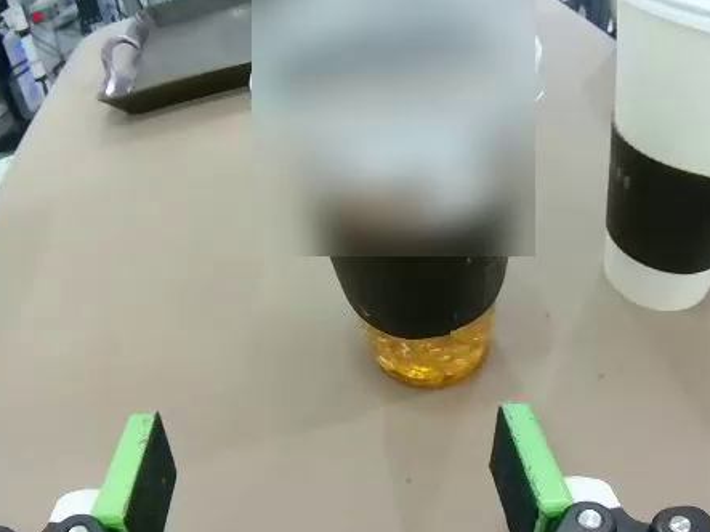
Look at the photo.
A straight line from the table at [121, 310] to point [367, 141] would be 230 millimetres long.
Along the camera's viewing axis, point [361, 2] is 147 millimetres out.
distance from point [361, 2] to point [21, 419] is roughly 270 millimetres
The distance between the lens and point [367, 141] is 151 millimetres.
The Euclidean distance from point [178, 318] to point [665, 526] measures 276 millimetres.
